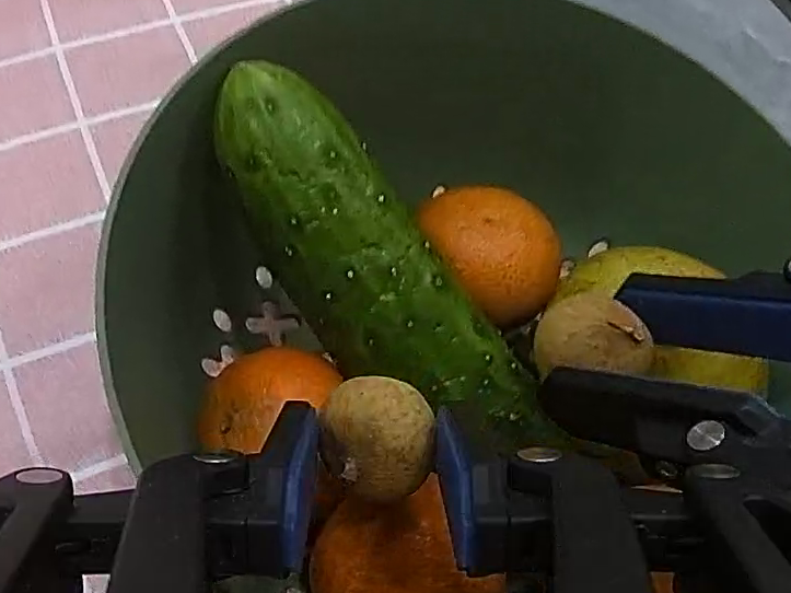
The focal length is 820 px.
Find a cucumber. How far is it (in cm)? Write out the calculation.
Pixel: (384, 305)
Opposite edges: (304, 320), (421, 234)
Span in the image = √((421 - 304)² + (320 - 234)²) = 145 px
Physical span ≈ 3.4 cm
Depth = focal length × physical span / span in the image = 820 × 3.4 / 145 = 19.2 cm
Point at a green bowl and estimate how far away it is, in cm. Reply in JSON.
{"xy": [464, 82], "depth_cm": 23.8}
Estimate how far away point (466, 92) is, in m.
0.241
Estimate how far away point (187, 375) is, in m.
0.188
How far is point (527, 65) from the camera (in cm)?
23.7
